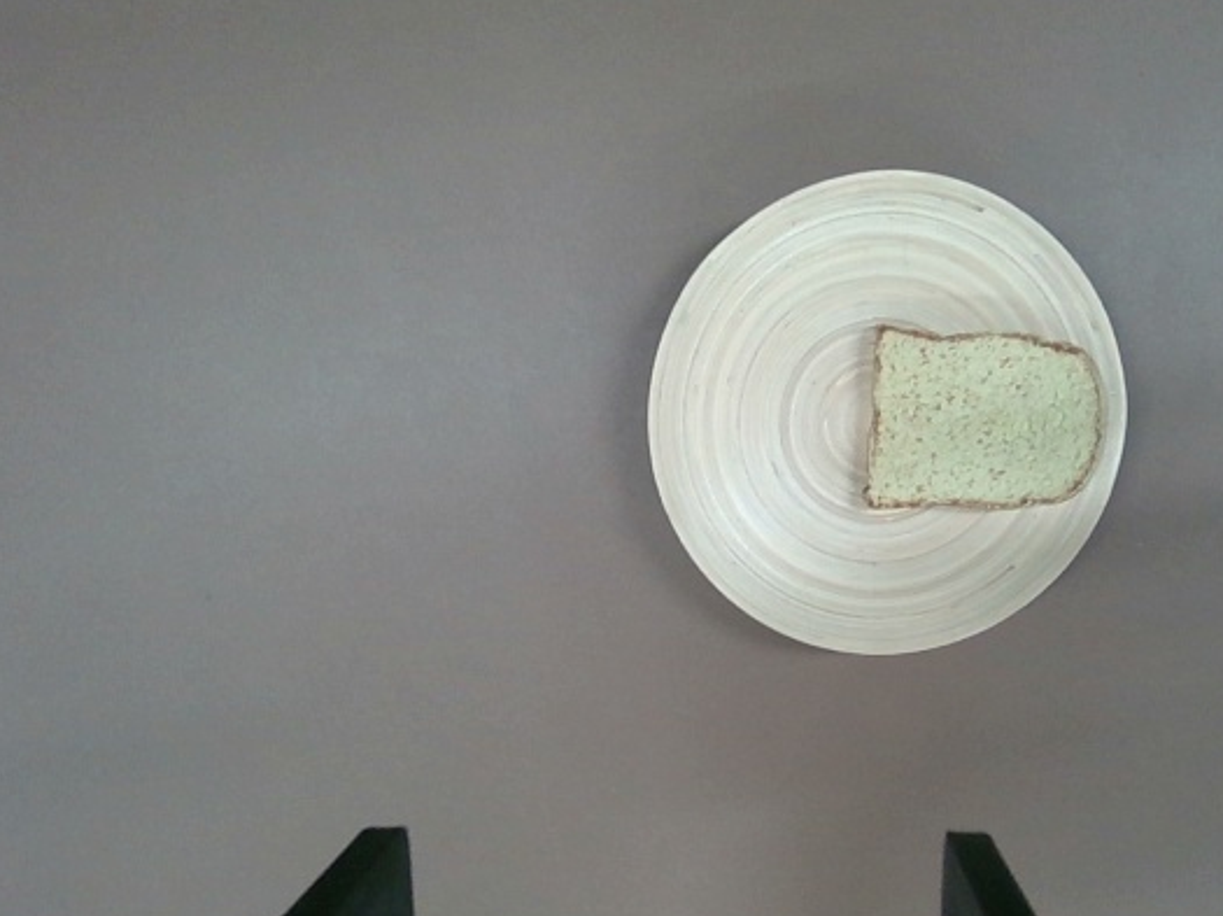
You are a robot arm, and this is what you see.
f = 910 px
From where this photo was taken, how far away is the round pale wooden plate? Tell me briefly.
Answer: I'd estimate 59 cm.
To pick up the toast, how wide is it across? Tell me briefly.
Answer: 14 cm or so.
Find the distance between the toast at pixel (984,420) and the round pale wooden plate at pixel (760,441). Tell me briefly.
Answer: The distance is about 14 cm.
